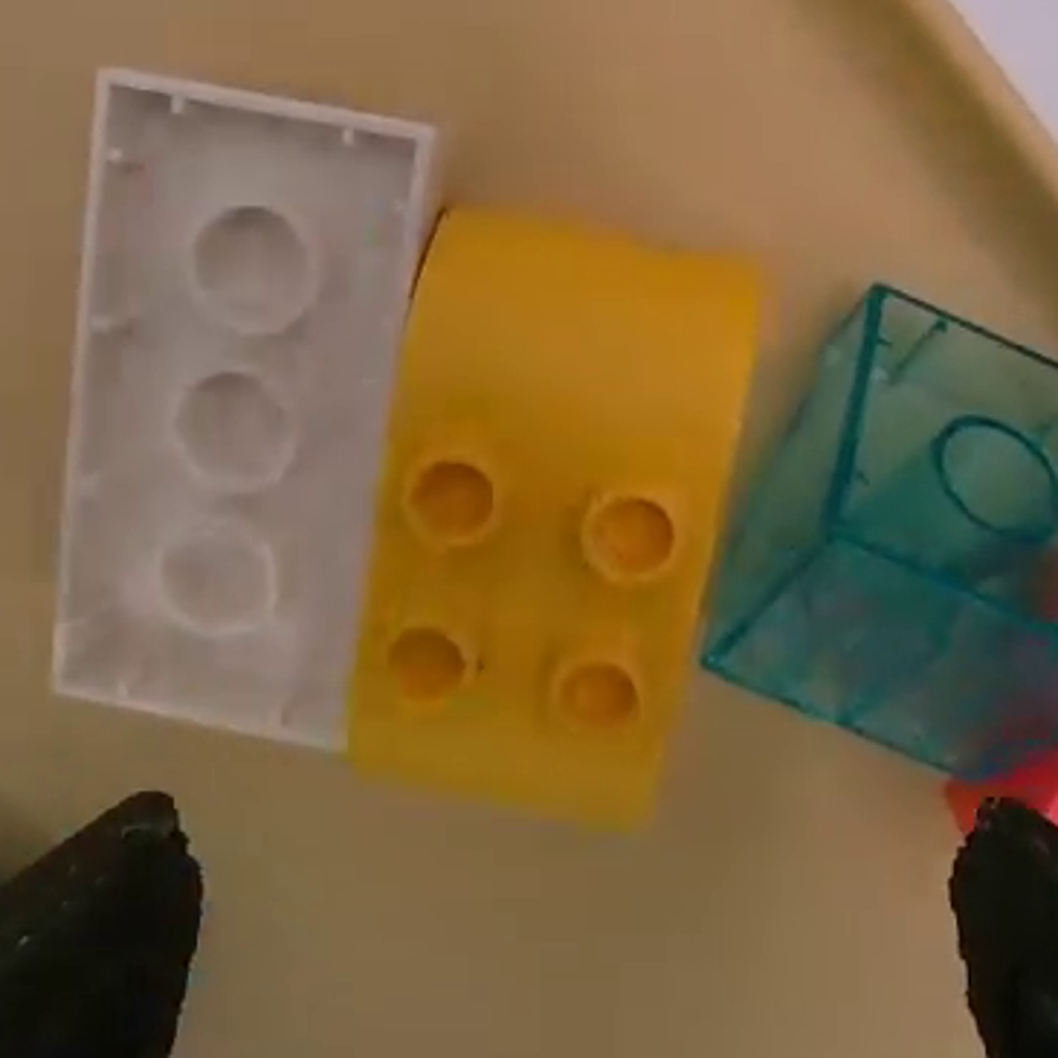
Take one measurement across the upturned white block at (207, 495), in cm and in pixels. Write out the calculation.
True size ≈ 6.4 cm
Opposite edges: (171, 713), (275, 98)
Size in the image = √((275 - 171)² + (713 - 98)²) = 624 px
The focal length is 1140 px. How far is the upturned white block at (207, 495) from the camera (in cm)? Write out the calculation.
Depth = focal length · true size / size in the image = 1140 · 6.4 / 624 = 11.7 cm
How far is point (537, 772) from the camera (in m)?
0.110
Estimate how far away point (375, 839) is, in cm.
13.7
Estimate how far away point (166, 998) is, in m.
0.089
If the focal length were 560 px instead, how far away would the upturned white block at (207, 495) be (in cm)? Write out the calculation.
Depth = focal length · true size / size in the image = 560 · 6.4 / 624 = 5.7 cm
